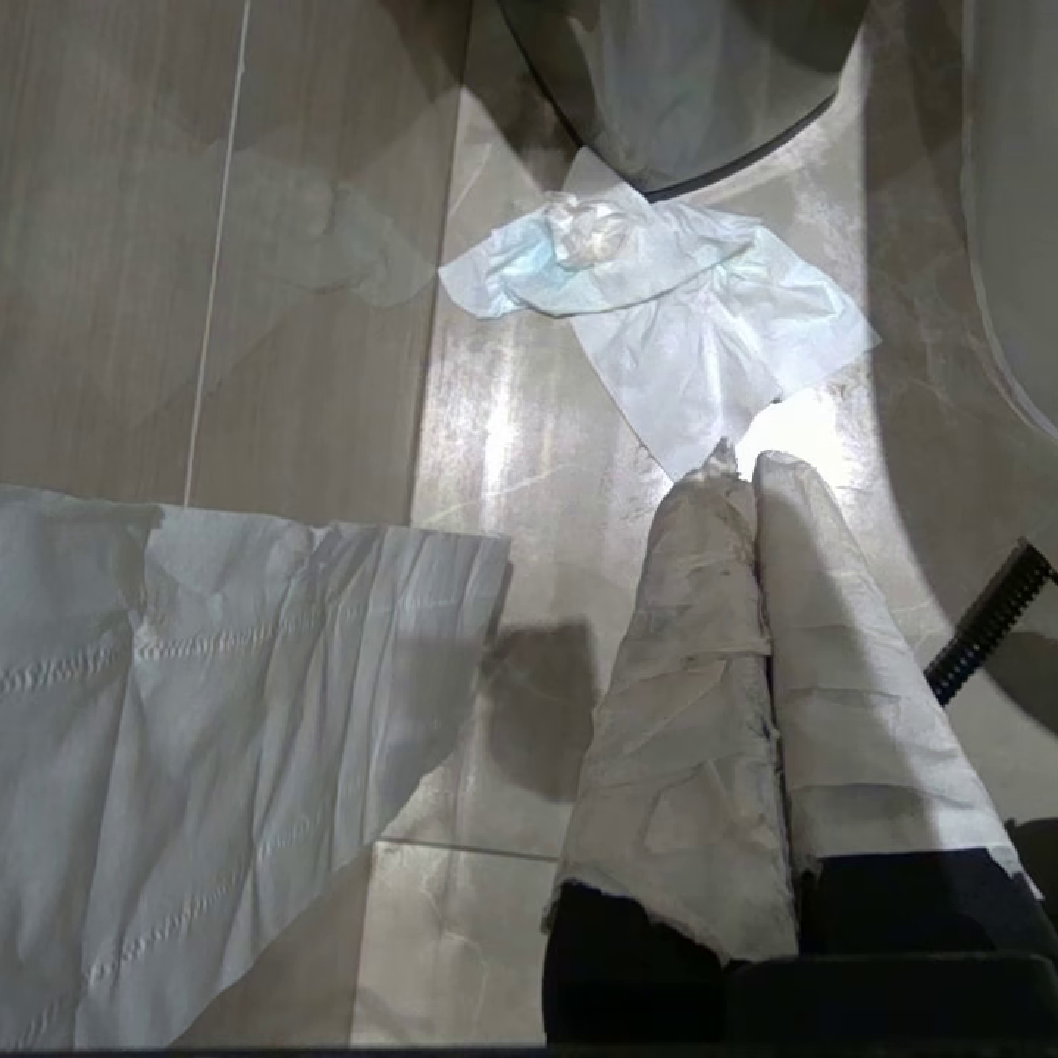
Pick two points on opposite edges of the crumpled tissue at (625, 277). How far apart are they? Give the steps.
Actual size ≈ 20.3 cm
Opposite edges: (538, 207), (776, 398)
Apparent size = √((776 - 538)² + (398 - 207)²) = 305 px
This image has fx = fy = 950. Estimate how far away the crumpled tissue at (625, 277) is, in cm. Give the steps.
Distance from the camera = focal length · actual size / apparent size = 950 · 20.3 / 305 = 63.2 cm
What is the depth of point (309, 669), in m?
0.231
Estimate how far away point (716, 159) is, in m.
0.606
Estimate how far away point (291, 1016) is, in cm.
53.9
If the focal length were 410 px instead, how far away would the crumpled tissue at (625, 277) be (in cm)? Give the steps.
Distance from the camera = focal length · actual size / apparent size = 410 · 20.3 / 305 = 27.3 cm
